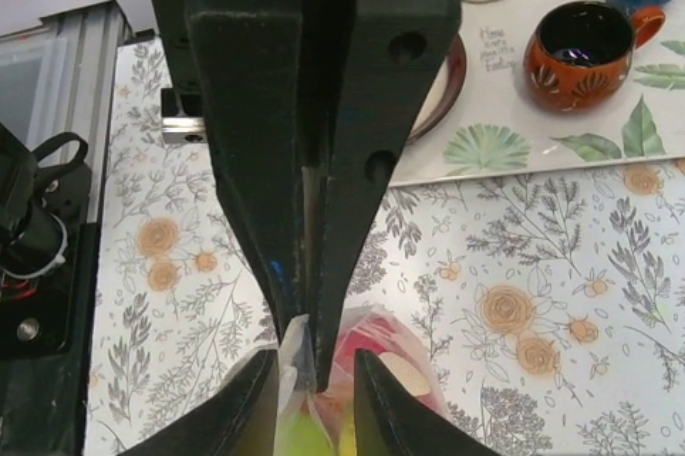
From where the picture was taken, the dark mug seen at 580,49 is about 0.462 meters away.
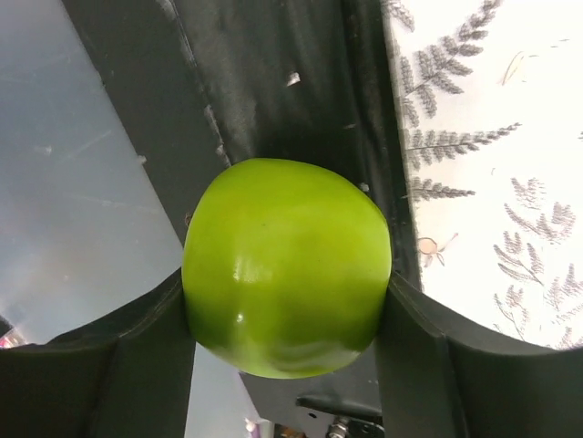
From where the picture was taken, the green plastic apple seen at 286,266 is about 0.105 meters away.
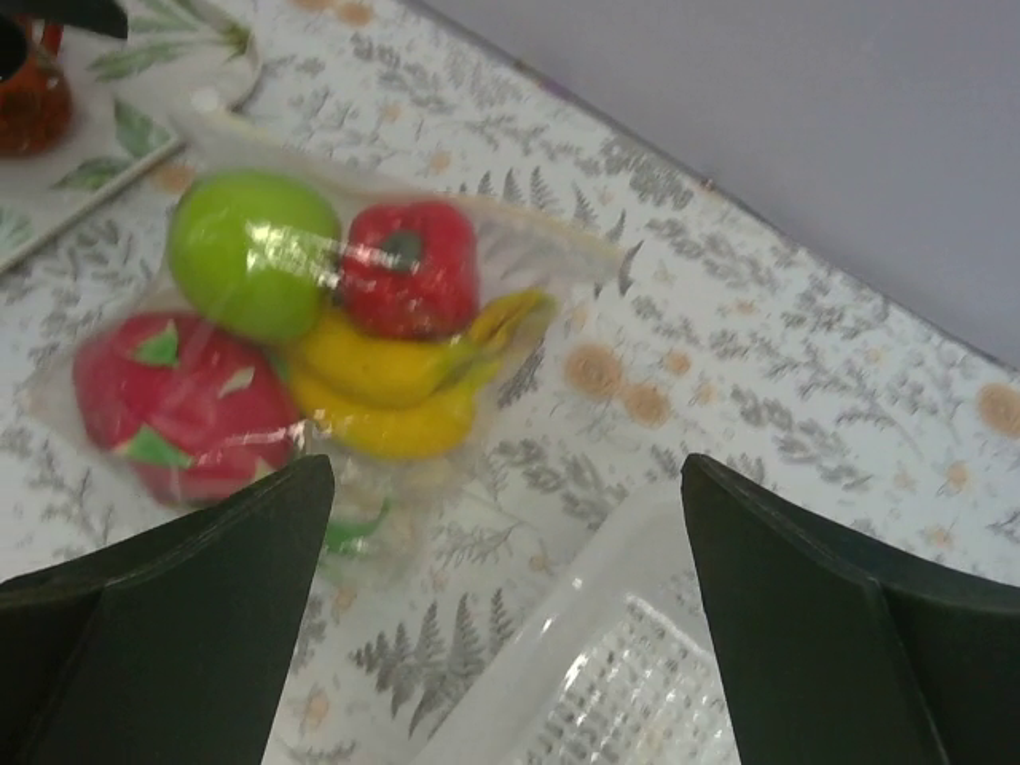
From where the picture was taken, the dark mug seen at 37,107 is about 0.388 meters away.
